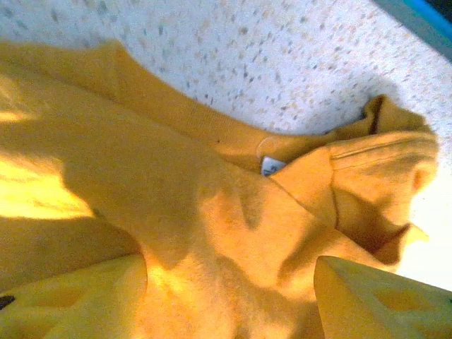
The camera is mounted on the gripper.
Prompt: How far is the ribbed collar from the fingertips along the camera's axes (x right, y down, z forward)? Express x, y, z in cm as the signed offset from the fingertips to it.
Response: (-0.7, -4.9, 2.2)

Prompt: State the position of the small white label relative to the fingertips of the gripper as x, y, z values in cm, with the camera axes being x right, y down, z forward.
Response: (2.0, -3.6, 3.9)

